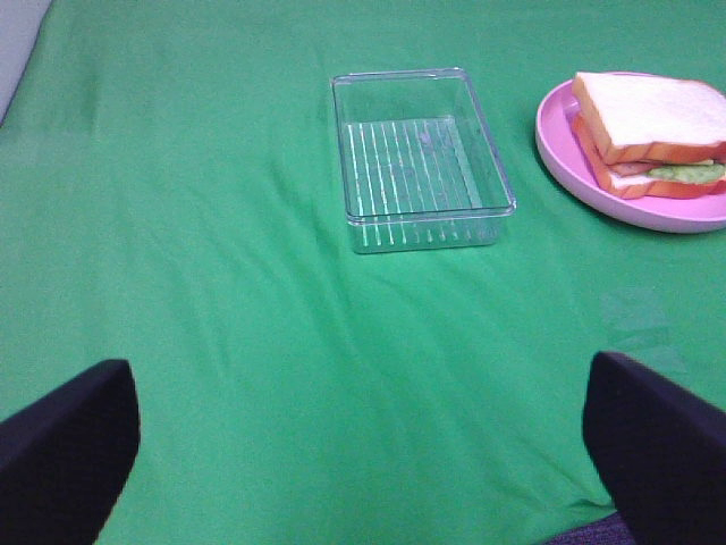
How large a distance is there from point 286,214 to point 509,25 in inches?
15.75

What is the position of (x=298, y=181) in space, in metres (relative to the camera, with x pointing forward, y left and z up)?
(0.512, 0.057, 0.061)

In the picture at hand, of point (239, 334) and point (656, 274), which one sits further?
point (656, 274)

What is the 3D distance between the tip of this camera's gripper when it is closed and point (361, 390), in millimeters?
270

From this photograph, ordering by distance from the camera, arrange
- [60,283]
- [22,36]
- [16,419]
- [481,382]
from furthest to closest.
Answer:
[22,36] > [60,283] > [481,382] > [16,419]

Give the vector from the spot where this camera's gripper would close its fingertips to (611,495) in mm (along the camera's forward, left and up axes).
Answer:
(-9, -50, -17)

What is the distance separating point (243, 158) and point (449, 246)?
0.215 m

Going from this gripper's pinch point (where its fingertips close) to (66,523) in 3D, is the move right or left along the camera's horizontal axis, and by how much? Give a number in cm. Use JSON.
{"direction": "left", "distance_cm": 4.9}

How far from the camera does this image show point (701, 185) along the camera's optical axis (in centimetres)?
48.2

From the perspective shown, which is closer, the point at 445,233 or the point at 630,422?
the point at 630,422

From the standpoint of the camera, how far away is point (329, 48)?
65.3 cm

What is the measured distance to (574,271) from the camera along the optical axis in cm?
45.0

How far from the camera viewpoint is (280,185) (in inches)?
20.01

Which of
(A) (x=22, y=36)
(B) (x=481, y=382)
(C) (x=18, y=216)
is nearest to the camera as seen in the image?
(B) (x=481, y=382)

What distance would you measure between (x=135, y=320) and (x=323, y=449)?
17.2 cm

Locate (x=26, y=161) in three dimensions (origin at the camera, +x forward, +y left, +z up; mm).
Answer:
(525, 310, 79)

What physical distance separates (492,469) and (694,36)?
597mm

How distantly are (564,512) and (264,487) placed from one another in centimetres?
18.0

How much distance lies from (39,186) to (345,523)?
393mm

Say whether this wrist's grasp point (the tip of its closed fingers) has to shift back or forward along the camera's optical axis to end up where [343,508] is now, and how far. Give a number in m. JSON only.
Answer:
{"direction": "forward", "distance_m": 0.215}

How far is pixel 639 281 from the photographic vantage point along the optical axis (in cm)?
44.5

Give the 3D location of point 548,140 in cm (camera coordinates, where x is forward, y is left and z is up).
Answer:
(53.4, -17.8, 10.2)

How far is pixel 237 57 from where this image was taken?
64.0 cm

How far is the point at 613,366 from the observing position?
0.361ft

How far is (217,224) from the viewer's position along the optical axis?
47.8 centimetres

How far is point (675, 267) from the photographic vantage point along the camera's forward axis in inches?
17.84

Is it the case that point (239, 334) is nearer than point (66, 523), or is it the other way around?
point (66, 523)
